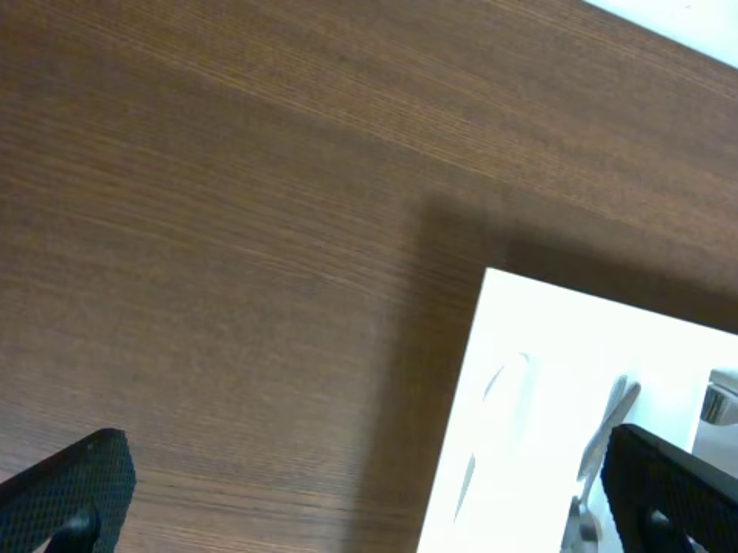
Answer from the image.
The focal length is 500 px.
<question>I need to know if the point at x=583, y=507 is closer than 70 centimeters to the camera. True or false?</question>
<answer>True</answer>
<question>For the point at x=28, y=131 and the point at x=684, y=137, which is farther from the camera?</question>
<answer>The point at x=684, y=137</answer>
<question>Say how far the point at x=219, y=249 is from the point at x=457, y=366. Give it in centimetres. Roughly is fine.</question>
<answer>18 centimeters</answer>
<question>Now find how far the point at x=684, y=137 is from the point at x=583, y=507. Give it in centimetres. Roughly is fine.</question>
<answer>30 centimeters</answer>
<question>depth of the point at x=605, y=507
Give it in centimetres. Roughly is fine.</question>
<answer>37 centimeters</answer>
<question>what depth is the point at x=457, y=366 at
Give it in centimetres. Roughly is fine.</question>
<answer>35 centimeters</answer>
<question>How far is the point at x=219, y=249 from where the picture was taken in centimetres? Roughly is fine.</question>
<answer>32 centimeters</answer>
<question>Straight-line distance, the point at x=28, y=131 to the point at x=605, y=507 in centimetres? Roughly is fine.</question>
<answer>47 centimeters</answer>
